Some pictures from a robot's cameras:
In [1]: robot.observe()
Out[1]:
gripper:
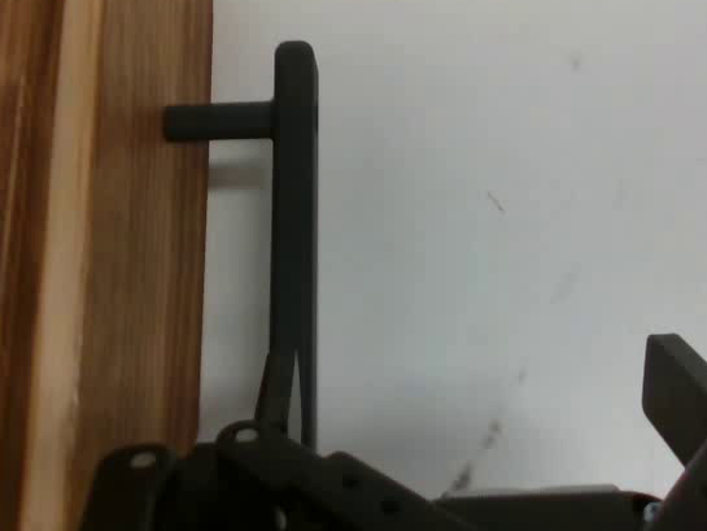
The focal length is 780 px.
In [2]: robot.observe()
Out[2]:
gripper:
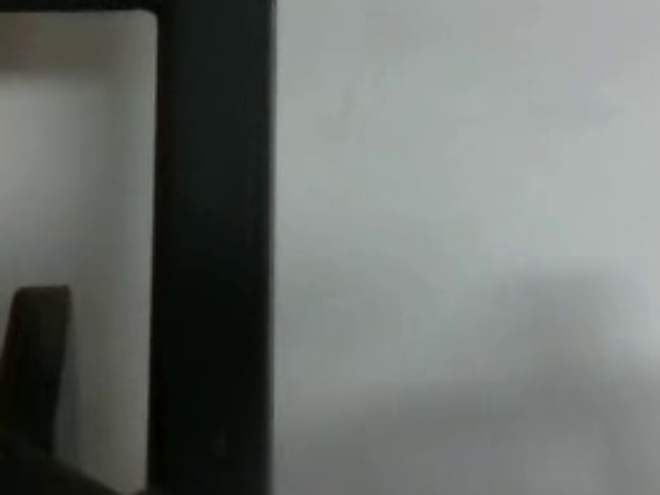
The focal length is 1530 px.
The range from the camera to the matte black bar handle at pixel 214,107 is 7 inches.
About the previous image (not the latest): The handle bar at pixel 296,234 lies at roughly 10 inches from the camera.
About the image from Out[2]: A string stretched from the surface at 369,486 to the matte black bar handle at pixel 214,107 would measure 3 inches.
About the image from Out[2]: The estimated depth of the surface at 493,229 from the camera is 10 inches.
